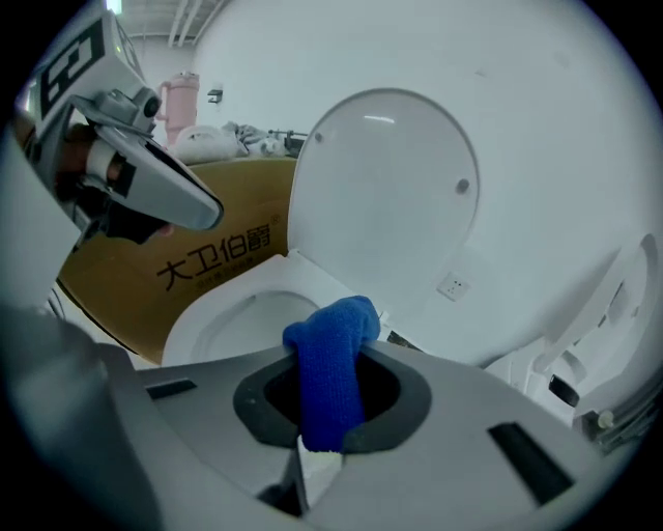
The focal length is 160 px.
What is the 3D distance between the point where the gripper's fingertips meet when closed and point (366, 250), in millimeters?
232

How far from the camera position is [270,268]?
15.85 inches

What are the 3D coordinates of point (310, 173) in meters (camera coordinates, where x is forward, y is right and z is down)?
(0.318, -0.054, -0.196)

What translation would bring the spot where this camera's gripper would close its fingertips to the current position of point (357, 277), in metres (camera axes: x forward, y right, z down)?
(0.247, 0.061, -0.018)

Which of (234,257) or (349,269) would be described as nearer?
(349,269)

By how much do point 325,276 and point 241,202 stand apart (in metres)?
0.302

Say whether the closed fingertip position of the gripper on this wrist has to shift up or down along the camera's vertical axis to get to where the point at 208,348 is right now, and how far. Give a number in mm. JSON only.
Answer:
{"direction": "down", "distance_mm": 155}

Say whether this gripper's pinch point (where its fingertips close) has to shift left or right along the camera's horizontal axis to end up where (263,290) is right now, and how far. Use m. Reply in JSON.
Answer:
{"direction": "left", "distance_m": 0.165}

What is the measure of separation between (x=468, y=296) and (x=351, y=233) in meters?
0.480

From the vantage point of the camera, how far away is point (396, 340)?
71.5cm

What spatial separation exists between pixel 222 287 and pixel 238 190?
0.248 meters

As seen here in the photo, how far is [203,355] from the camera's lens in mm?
266

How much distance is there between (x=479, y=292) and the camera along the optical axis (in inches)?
16.20

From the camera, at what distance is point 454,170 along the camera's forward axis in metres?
0.174

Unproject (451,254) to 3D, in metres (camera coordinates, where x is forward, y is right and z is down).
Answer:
(0.215, 0.185, -0.012)

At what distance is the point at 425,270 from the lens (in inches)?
9.88

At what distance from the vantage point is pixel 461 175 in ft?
0.559

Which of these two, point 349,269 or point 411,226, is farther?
point 349,269

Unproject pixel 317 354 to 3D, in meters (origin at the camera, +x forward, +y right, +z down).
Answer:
(0.072, -0.009, 0.047)

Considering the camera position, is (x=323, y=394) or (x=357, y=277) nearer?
(x=323, y=394)

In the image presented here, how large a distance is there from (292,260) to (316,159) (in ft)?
0.862

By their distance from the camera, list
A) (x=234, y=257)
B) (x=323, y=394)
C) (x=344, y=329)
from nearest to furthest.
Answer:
(x=323, y=394) < (x=344, y=329) < (x=234, y=257)

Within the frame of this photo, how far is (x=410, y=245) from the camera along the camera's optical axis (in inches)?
10.01

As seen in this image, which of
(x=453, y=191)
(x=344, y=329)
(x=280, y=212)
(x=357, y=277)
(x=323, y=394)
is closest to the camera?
(x=323, y=394)

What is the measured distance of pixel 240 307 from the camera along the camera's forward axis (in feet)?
1.236

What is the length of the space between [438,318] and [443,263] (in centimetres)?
45.2

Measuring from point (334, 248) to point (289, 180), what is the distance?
0.927 ft
